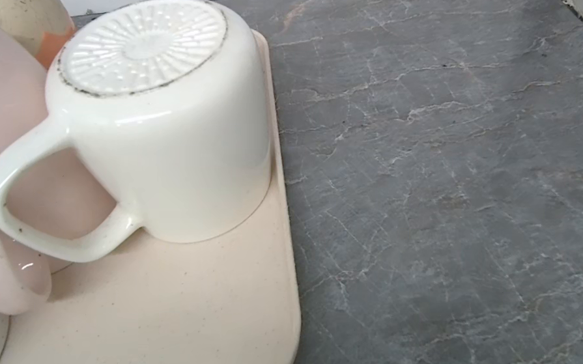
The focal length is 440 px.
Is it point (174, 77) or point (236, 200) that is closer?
point (174, 77)

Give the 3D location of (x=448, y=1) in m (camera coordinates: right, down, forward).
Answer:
(0.136, -0.146, 0.359)

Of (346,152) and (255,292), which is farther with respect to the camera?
(346,152)

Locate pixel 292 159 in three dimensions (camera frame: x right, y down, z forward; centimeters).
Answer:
(0.2, -1.3, 26.8)

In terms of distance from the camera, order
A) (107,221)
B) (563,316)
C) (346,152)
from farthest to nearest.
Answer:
(346,152), (107,221), (563,316)

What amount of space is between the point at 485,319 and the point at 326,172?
0.113 metres

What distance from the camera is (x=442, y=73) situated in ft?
0.984

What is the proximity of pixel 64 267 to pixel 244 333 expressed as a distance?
0.105 m

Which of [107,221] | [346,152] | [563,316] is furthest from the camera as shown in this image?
[346,152]

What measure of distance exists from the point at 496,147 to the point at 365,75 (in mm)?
105

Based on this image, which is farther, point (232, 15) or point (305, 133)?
point (305, 133)

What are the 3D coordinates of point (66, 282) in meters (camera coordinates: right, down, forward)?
(-0.111, 0.047, 0.235)

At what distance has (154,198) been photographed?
210 millimetres

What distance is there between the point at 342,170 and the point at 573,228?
0.125 metres

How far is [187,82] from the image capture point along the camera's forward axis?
0.604ft

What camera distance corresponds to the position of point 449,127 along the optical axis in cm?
26.6

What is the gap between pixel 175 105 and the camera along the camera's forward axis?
0.181 m

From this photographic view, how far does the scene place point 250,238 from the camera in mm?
236

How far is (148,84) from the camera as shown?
184 millimetres

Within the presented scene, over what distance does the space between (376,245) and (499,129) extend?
0.365 ft

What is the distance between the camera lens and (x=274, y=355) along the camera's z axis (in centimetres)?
19.5

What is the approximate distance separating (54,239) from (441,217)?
184mm

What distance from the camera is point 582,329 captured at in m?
0.180
